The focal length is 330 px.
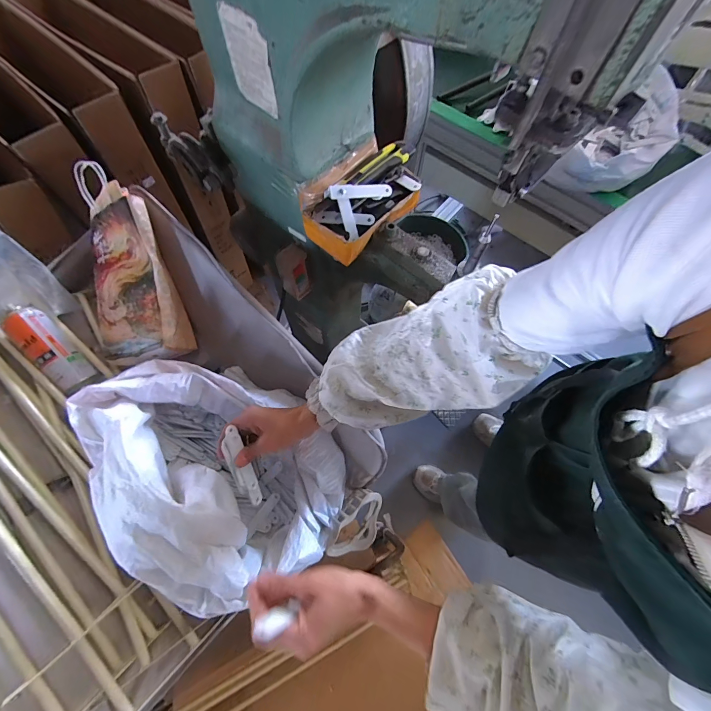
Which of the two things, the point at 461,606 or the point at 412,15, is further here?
the point at 461,606

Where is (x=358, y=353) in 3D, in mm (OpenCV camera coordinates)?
(4, -2, 434)

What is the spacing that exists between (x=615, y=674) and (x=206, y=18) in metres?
0.788

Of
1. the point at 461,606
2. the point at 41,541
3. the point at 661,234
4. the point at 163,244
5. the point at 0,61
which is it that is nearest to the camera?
the point at 661,234

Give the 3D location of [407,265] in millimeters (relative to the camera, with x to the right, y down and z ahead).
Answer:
(85, -146, 544)

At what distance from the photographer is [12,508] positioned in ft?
1.737

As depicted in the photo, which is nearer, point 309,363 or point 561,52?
point 561,52

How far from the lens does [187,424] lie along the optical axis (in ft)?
1.962

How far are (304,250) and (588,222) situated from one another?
2.219ft

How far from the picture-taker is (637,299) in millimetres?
197

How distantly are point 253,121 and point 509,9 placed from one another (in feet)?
1.238

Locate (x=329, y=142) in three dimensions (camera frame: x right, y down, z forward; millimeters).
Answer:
(-38, -303, 477)

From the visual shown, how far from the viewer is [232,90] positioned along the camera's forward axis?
475mm

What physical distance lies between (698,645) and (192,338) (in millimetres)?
715

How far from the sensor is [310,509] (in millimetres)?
499

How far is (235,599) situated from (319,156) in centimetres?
59.0

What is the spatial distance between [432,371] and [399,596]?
0.795 feet

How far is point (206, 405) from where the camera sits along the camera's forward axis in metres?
0.548

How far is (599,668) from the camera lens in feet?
0.906

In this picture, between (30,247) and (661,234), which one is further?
(30,247)

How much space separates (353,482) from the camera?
55.3cm

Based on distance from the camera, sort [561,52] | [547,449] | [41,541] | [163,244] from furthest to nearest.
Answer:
1. [163,244]
2. [41,541]
3. [547,449]
4. [561,52]

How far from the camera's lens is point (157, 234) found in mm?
640
